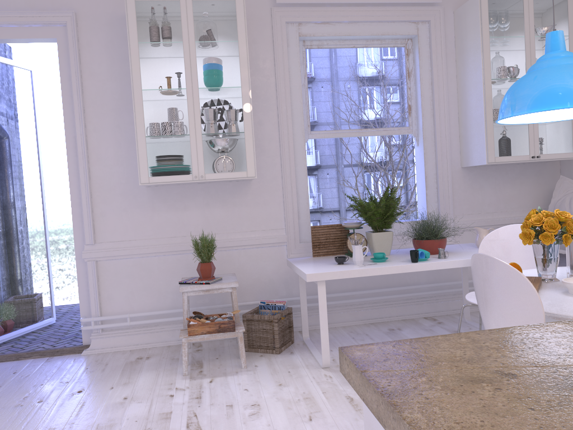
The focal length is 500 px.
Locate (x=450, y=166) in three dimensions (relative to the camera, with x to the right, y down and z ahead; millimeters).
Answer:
(1389, -411, 4211)

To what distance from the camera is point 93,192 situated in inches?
148

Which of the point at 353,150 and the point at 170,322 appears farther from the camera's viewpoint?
the point at 353,150

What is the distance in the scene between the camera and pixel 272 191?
3.99 m

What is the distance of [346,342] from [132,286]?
168 centimetres

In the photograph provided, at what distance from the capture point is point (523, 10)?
152 inches

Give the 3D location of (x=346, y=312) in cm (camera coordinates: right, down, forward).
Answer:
(50, 81, 411)

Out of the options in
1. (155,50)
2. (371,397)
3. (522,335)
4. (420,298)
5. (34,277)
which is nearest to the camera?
(371,397)

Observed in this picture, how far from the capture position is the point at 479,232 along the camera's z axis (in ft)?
11.9

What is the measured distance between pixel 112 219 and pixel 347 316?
6.65ft

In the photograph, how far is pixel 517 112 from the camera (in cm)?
233

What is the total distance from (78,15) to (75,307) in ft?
10.5

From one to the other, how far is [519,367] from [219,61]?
10.4 feet

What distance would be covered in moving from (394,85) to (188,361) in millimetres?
2801

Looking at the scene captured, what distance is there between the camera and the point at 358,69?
4.22 m

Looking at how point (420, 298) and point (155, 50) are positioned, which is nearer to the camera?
point (155, 50)

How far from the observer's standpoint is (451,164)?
423 centimetres

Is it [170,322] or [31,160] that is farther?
[31,160]

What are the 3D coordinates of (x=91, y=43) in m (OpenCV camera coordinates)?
(-1.46, -1.29, 3.73)

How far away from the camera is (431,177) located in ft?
13.9

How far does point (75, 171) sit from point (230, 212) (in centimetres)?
121

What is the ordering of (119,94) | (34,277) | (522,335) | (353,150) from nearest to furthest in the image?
1. (522,335)
2. (119,94)
3. (34,277)
4. (353,150)

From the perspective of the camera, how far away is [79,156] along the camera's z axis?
372 cm
